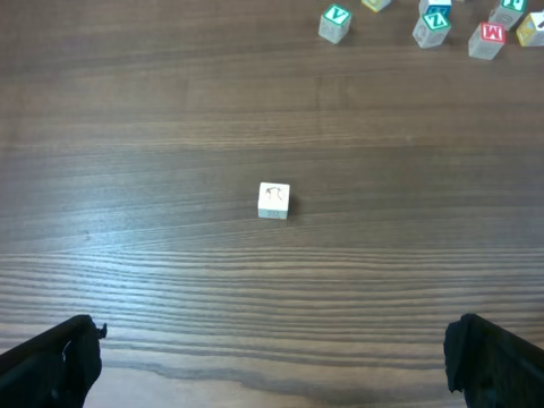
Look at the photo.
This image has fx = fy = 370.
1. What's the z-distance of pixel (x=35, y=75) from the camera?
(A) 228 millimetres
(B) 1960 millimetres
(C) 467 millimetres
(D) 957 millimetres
C
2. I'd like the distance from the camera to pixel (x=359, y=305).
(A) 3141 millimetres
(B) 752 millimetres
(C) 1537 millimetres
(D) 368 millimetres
D
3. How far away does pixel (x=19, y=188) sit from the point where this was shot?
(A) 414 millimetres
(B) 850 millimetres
A
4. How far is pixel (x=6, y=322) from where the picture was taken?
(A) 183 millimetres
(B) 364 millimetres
B
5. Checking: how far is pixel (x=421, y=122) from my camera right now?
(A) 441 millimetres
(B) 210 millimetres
A
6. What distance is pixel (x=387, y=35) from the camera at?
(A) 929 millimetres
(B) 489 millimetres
B
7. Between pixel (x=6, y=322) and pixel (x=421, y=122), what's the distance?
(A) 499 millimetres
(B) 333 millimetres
A
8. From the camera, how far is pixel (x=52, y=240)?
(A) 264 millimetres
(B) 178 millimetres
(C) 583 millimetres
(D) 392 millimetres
D
